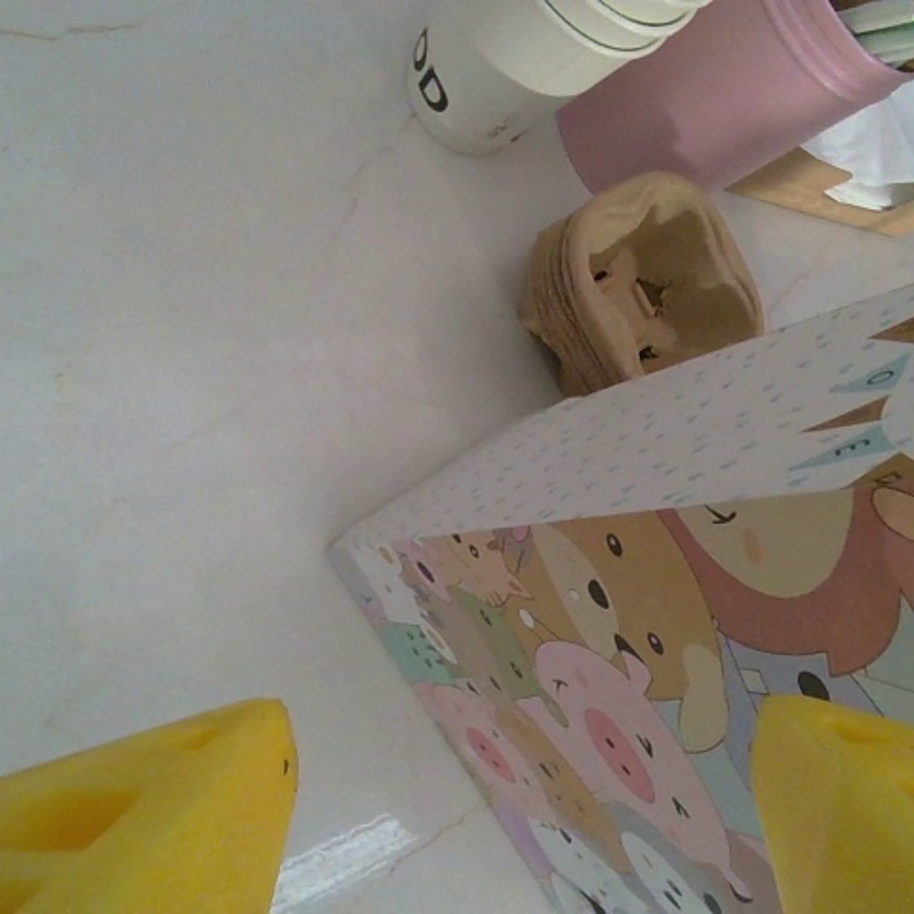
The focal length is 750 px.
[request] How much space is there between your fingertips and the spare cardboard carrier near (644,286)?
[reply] 32 cm.
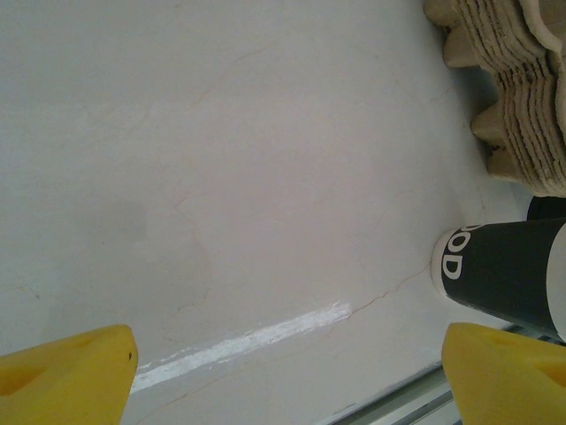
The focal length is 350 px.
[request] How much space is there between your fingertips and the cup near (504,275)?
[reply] 20 cm.
